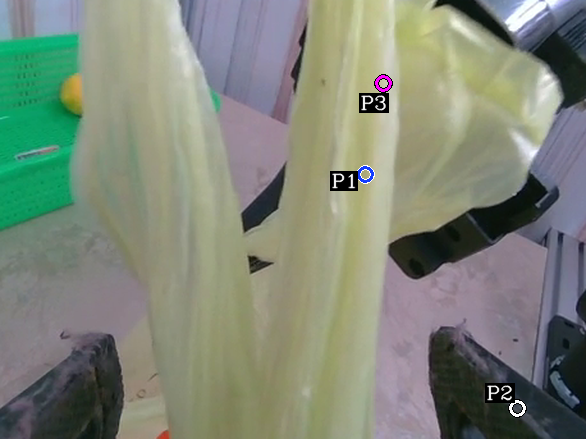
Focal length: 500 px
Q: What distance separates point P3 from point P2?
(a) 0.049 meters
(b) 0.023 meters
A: (a)
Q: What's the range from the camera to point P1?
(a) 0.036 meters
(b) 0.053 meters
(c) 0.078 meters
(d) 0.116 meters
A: (c)
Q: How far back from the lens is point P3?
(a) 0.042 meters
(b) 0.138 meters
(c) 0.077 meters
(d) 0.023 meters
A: (c)
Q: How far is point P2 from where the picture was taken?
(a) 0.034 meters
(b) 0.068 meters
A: (b)
